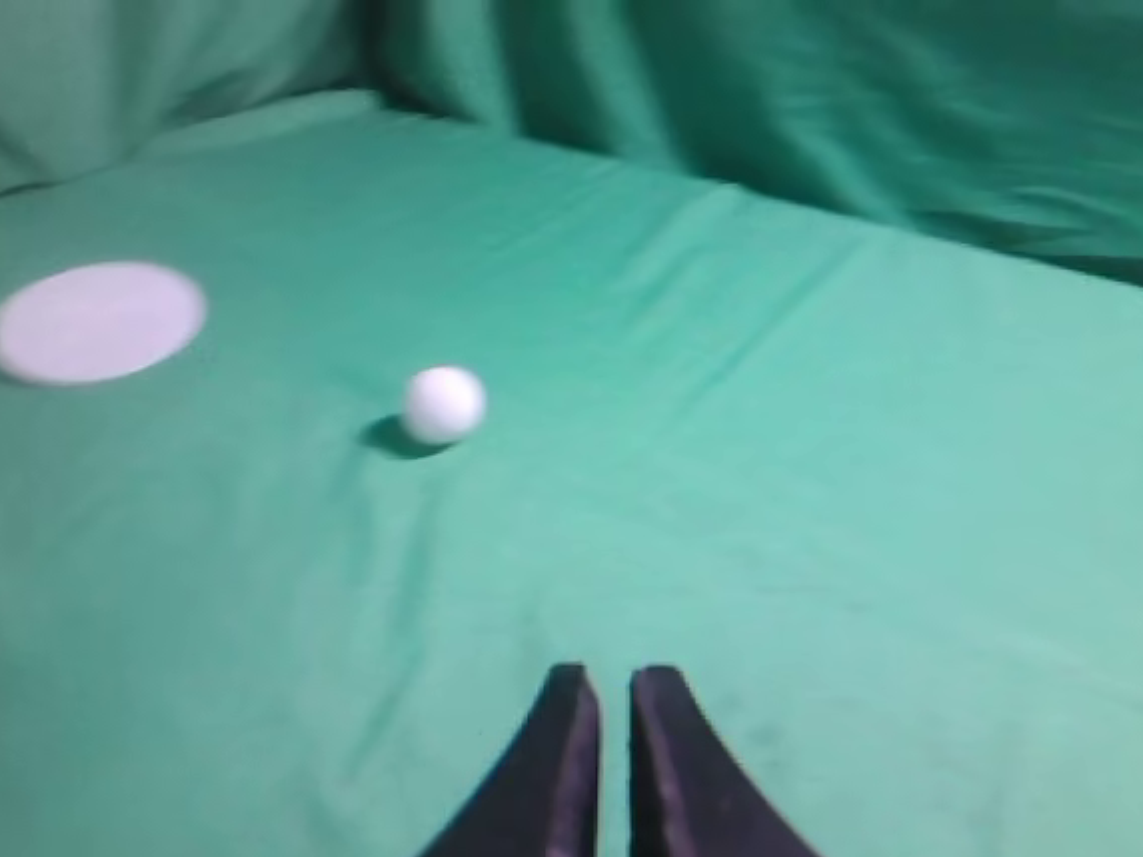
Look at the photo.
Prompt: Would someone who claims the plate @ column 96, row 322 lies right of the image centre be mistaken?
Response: yes

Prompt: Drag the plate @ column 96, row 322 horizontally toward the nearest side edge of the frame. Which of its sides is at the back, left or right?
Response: right

